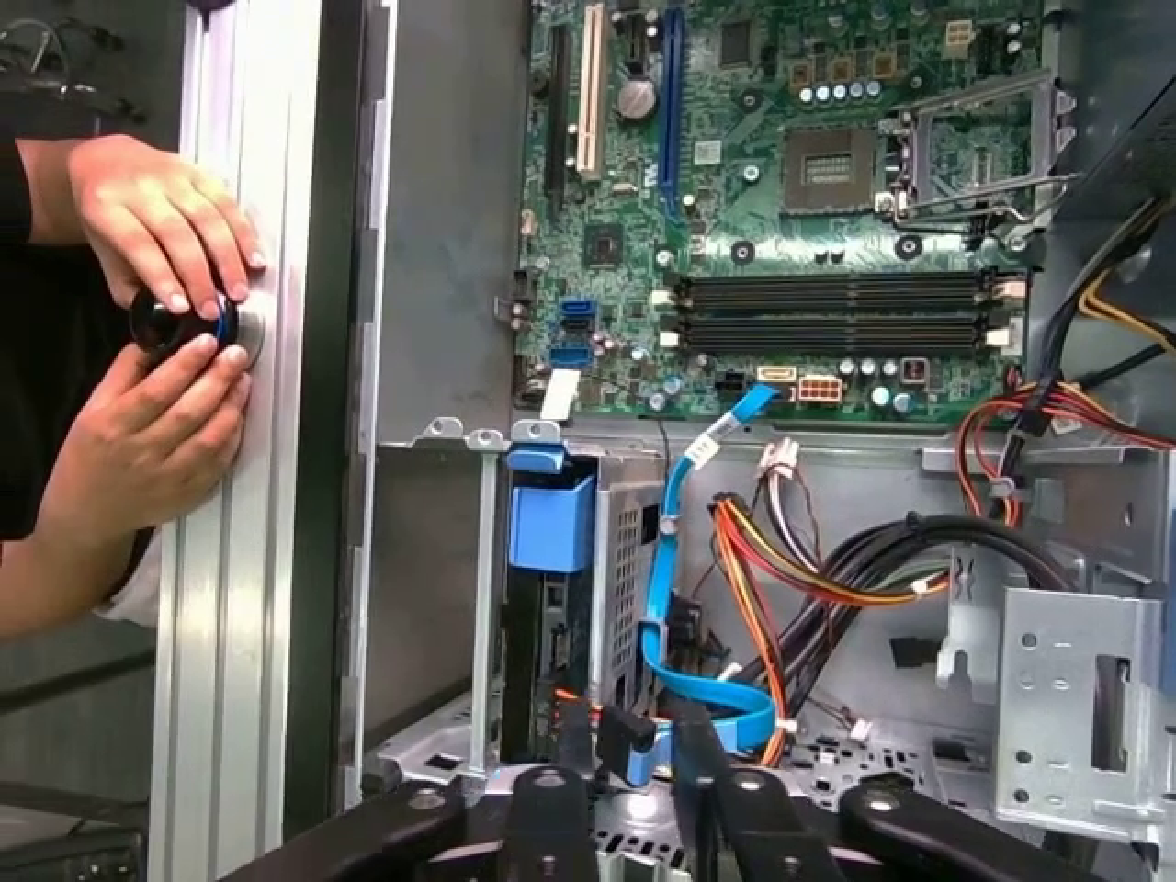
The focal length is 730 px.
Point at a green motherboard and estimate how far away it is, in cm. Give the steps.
Pixel: (717, 248)
Endpoints: (525, 197), (985, 214)
Apparent span = √((985 - 525)² + (214 - 197)²) = 460 px
Real span ≈ 22.1 cm
Depth = focal length × real span / apparent span = 730 × 22.1 / 460 = 35.1 cm
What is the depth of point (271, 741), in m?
0.46
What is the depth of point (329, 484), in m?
0.24
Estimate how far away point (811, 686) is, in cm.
33.6
